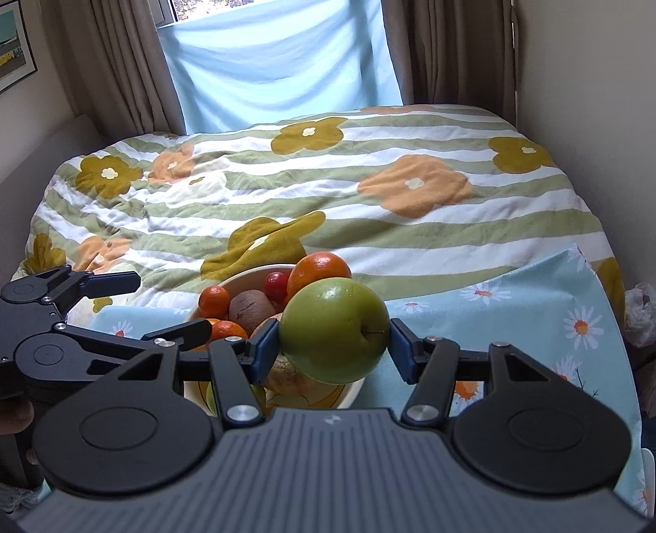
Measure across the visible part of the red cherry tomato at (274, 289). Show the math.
Real span ≈ 3.2 cm
Edges: (273, 301), (277, 271)
Apparent span = √((277 - 273)² + (301 - 271)²) = 30 px
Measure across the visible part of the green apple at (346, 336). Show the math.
Real span ≈ 4.5 cm
Edges: (287, 303), (381, 356)
Apparent span = √((381 - 287)² + (356 - 303)²) = 108 px
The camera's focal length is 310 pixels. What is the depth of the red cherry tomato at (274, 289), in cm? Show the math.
Depth = focal length × real span / apparent span = 310 × 3.2 / 30 = 33.1 cm
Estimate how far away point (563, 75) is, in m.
0.664
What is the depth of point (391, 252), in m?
0.611
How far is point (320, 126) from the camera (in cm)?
104.1
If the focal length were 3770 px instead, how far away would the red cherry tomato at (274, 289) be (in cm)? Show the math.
Depth = focal length × real span / apparent span = 3770 × 3.2 / 30 = 402.1 cm
